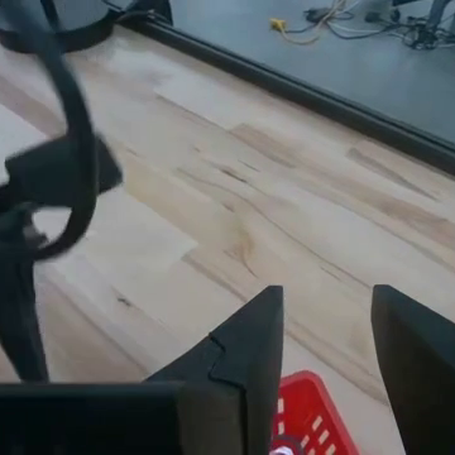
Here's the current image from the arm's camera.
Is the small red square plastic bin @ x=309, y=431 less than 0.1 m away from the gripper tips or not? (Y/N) N
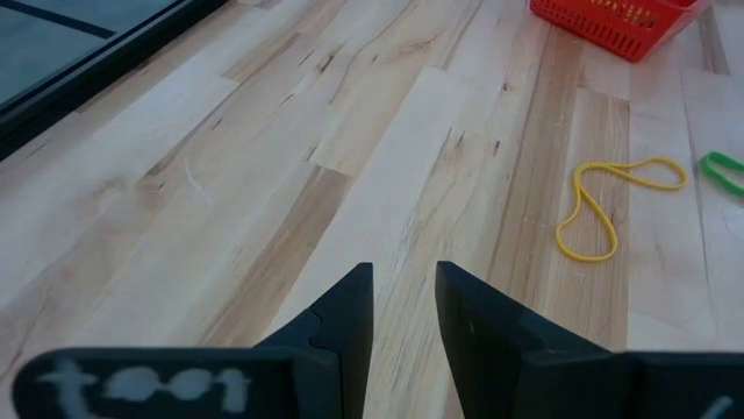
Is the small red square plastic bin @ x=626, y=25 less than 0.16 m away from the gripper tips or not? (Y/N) N
